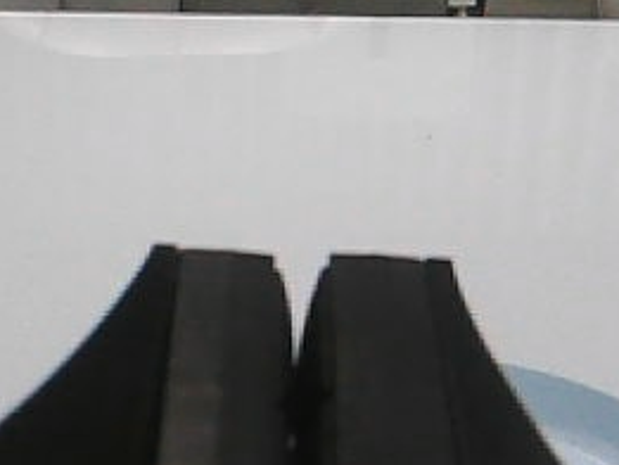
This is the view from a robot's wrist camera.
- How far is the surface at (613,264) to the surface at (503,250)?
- 5.1 centimetres.
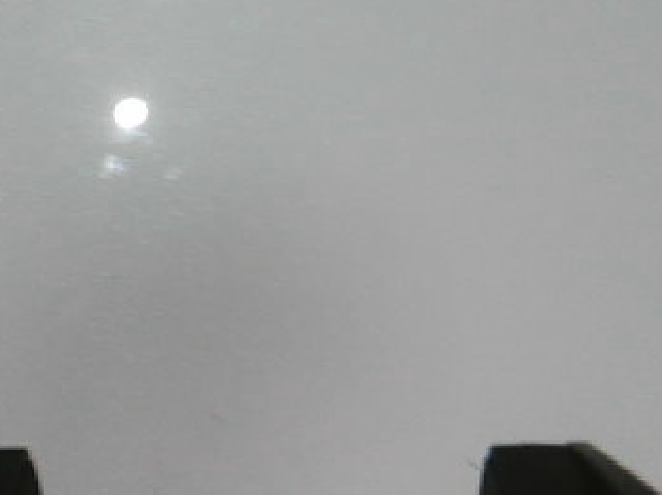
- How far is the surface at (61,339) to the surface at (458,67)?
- 23.0 centimetres.
